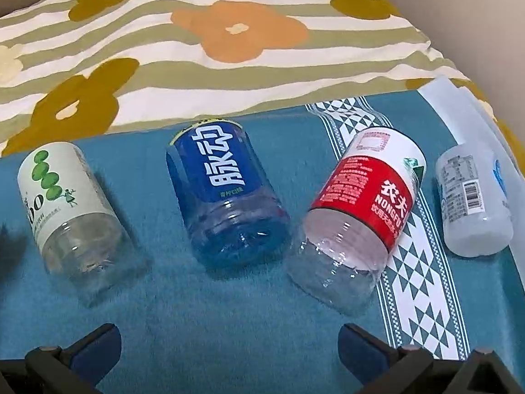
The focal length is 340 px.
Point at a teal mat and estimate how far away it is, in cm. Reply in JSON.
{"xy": [222, 313], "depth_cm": 23.0}
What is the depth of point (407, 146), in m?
0.207
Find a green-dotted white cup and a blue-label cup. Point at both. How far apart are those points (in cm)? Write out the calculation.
Green-dotted white cup: at (67, 203), depth ≈ 20.1 cm
Blue-label cup: at (226, 194), depth ≈ 19.6 cm
Difference across the image ≈ 10.3 cm
Depth difference = 20.1 − 19.6 = 0.5 cm
Straight-line distance = √(difference across the image² + depth difference²) = √(10.3² + 0.5²) = 10.3 cm
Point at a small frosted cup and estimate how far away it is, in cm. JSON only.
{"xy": [473, 203], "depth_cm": 19.3}
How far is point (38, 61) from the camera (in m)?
0.684
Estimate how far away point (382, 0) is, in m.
0.645
